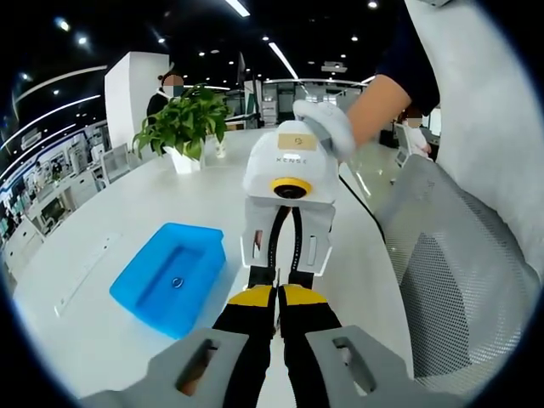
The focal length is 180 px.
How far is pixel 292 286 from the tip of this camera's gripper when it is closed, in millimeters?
12

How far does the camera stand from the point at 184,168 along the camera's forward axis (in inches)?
25.12

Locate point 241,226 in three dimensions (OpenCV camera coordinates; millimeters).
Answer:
(-65, 43, 343)

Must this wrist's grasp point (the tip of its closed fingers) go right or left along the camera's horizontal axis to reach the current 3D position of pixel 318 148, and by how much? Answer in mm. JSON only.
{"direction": "right", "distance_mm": 24}

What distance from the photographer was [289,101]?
5142 millimetres

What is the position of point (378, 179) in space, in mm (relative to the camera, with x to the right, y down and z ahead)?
(1542, -369, 2343)

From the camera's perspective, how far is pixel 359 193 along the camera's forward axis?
16.98 inches

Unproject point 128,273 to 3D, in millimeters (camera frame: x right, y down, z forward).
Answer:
(-211, 99, 179)

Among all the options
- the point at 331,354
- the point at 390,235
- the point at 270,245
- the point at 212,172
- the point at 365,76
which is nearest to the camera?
the point at 331,354

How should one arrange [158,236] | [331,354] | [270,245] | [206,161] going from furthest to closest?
[206,161], [158,236], [270,245], [331,354]

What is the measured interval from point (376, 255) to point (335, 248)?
7.4 cm

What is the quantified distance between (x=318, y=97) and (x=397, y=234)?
235.56 inches

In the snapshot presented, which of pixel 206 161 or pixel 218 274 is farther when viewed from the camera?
pixel 206 161

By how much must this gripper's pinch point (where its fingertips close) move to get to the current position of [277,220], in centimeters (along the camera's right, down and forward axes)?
(-0.1, -4.4, 4.9)

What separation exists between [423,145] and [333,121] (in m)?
2.249

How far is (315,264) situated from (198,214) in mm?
320

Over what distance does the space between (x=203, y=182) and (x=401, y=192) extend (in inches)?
21.63

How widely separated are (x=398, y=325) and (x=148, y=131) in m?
0.795

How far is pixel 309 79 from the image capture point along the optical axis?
15.366ft

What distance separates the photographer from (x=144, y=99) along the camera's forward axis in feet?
6.673

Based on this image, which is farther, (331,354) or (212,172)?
(212,172)

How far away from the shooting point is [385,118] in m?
0.200

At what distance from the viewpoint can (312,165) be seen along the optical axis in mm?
106

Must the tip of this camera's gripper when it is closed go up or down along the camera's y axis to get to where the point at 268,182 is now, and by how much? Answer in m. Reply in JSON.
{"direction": "up", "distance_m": 0.073}

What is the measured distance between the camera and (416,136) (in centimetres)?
147.2

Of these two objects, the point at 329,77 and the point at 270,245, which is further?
the point at 329,77

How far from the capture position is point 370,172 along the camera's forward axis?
8.441 ft
